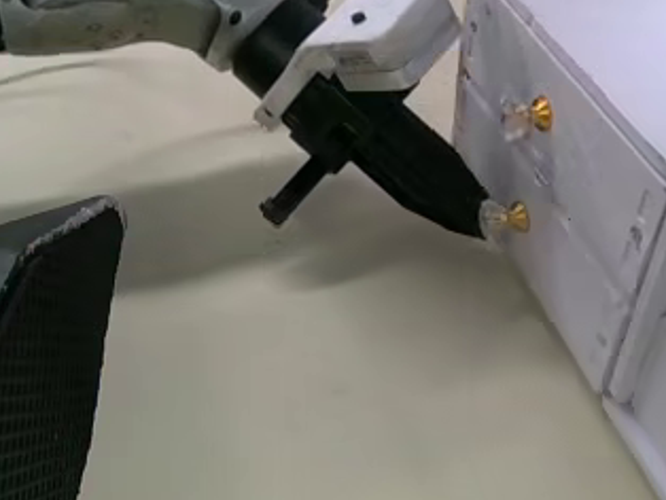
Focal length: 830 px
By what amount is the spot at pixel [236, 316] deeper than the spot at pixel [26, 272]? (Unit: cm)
~28.7 cm
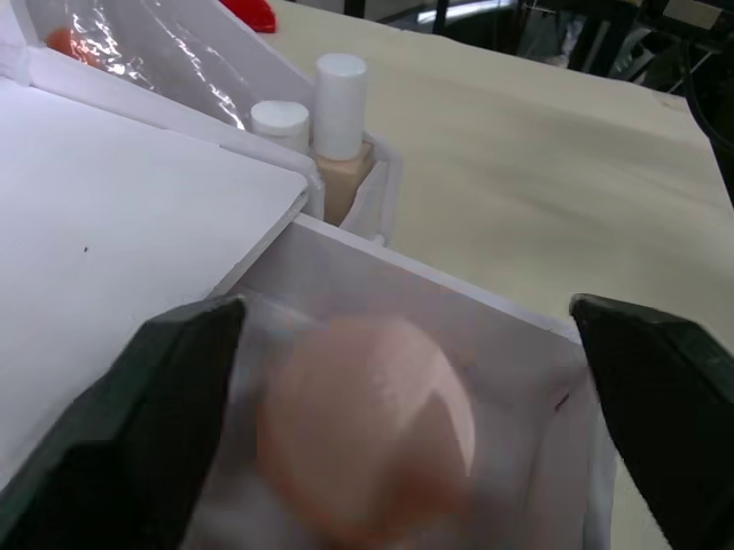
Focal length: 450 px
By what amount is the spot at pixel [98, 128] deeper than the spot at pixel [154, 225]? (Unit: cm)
~2.7 cm
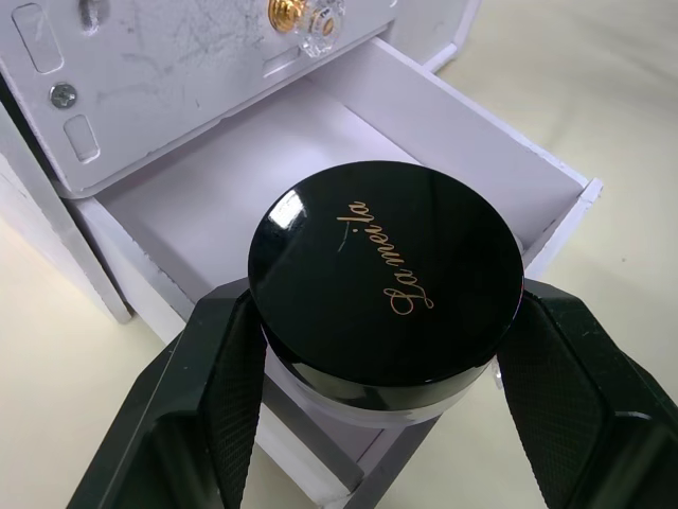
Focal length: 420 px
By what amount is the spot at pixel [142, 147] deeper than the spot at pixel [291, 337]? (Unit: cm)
~4.2 cm
